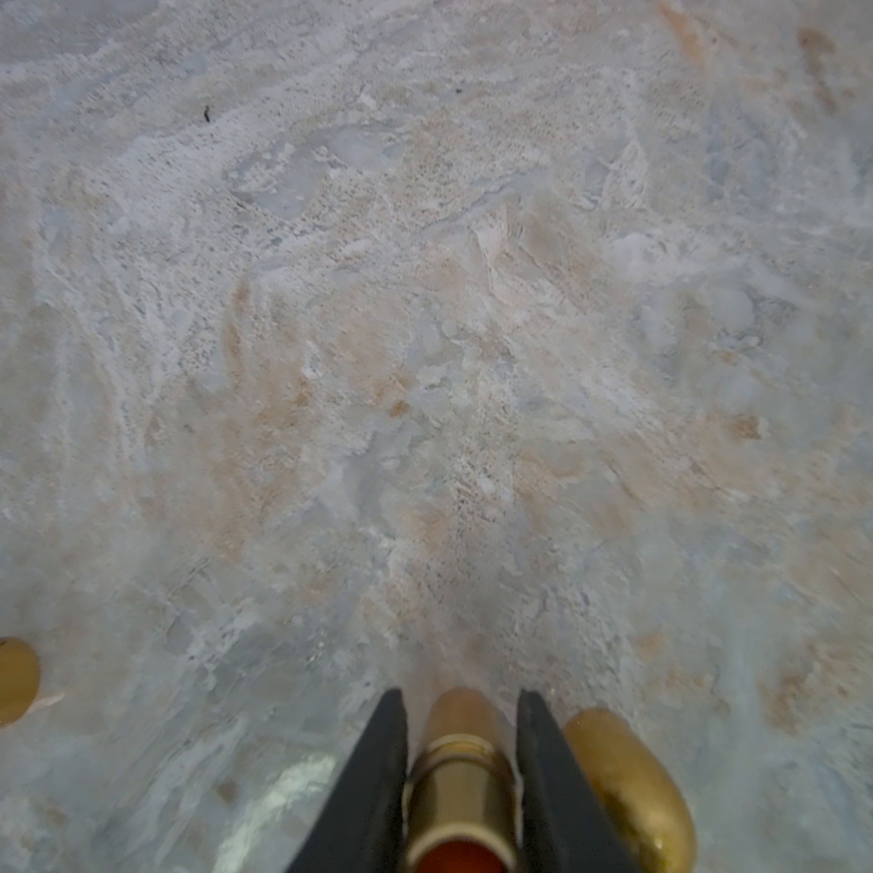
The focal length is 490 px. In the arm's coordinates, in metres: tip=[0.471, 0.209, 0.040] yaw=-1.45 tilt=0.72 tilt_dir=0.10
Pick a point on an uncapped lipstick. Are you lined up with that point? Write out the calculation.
Uncapped lipstick: pixel (458, 779)
Going straight down, the gripper lands at: (471, 716)
Error right in the image ~ -0.002 m
Error up in the image ~ -0.003 m
Image right, in the arm's axes = (cos(yaw), sin(yaw)) = (cos(-1.45), sin(-1.45)) = (0.121, -0.993)
Image up, in the arm's axes = (-sin(yaw), cos(yaw)) = (0.993, 0.121)
Move = error right * image right + error up * image up = -0.002 * (0.121, -0.993) + (-0.003) * (0.993, 0.121) = (-0.003, 0.002) m
Goal = tip + move = (0.471, 0.209) + (-0.003, 0.002) = (0.468, 0.211) m
Length of the move = sqrt((-0.003)**2 + 0.002**2) = 0.004 m
Lined up (within 0.02 m)? 0.004 < 0.02, so yes
